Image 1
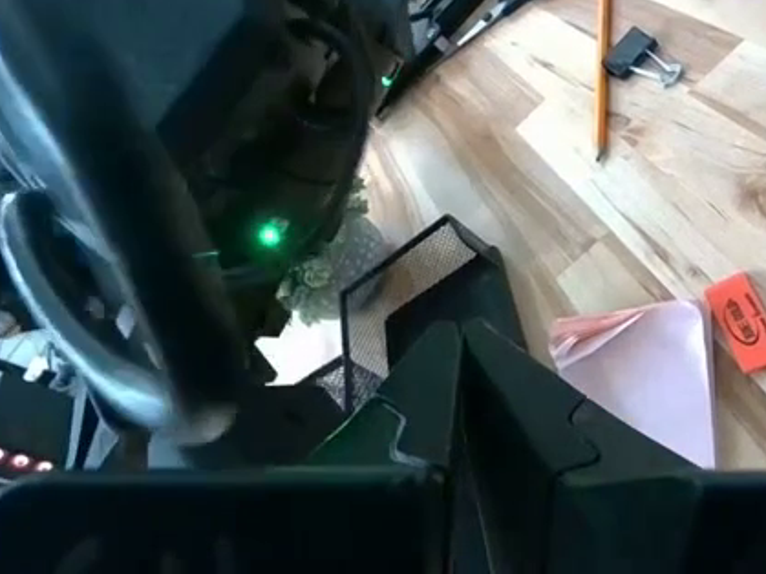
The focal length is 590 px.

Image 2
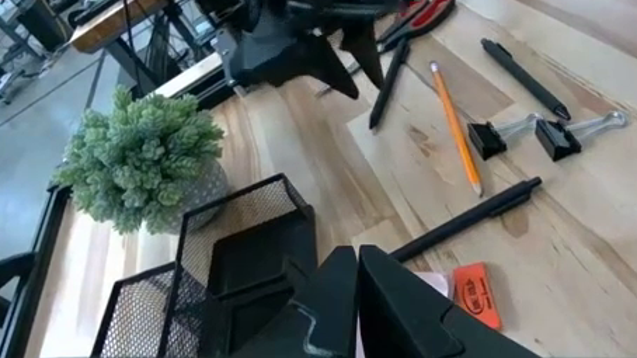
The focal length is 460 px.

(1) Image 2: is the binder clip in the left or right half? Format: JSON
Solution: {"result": "right"}
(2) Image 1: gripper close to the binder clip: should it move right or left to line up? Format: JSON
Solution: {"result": "right"}
